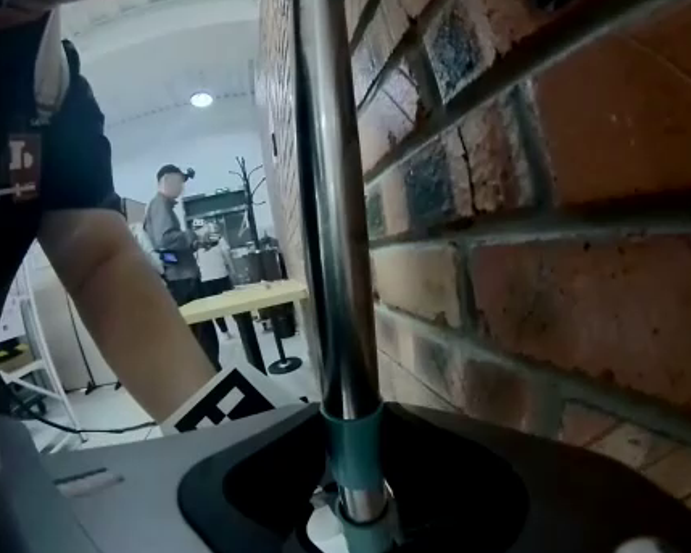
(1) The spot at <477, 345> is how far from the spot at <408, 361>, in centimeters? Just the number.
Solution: 9.7
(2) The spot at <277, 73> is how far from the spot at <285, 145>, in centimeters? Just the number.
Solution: 23.3
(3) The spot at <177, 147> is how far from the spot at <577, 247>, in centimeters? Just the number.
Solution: 568.4
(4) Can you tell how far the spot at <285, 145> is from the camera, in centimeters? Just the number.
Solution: 71.5
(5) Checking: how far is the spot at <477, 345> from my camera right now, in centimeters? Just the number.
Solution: 11.7
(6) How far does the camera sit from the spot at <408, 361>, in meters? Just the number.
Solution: 0.205
